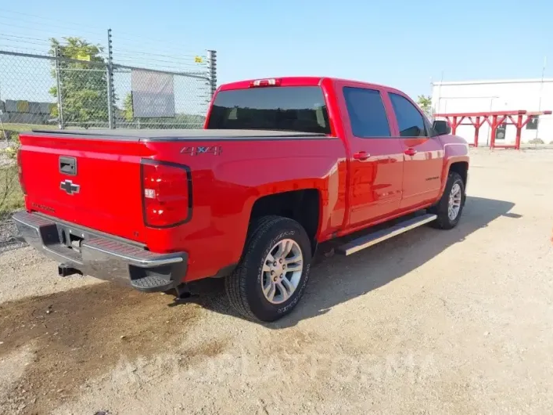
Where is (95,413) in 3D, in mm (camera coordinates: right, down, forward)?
(-1018, 1156, 2499)

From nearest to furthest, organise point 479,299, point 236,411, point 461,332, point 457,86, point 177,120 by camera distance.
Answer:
1. point 236,411
2. point 461,332
3. point 479,299
4. point 177,120
5. point 457,86

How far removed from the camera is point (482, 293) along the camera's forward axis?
4299 millimetres

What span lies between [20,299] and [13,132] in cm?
549

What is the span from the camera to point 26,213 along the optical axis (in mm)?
3785

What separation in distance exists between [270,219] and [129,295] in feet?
5.21

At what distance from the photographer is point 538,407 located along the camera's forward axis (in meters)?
2.61

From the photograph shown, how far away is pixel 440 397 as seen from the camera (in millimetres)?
2706

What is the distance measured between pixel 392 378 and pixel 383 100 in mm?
3126

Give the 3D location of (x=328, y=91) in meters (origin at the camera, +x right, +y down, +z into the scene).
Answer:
(0.50, -1.10, 4.21)

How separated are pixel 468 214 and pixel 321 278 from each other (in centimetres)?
456

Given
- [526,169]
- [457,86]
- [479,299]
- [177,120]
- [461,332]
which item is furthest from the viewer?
[457,86]

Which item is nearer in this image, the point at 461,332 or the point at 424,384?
the point at 424,384

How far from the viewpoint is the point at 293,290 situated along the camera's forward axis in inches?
148

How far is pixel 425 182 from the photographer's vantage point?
18.7ft

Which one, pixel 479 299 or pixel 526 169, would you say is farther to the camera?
pixel 526 169

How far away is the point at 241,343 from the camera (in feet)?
10.8

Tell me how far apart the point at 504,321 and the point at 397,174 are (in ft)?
6.19

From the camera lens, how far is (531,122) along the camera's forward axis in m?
44.4

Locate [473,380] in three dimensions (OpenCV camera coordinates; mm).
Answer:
(1273, 1119, 2874)

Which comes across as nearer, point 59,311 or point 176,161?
point 176,161

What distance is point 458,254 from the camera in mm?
5557

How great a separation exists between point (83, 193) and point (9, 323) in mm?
1304
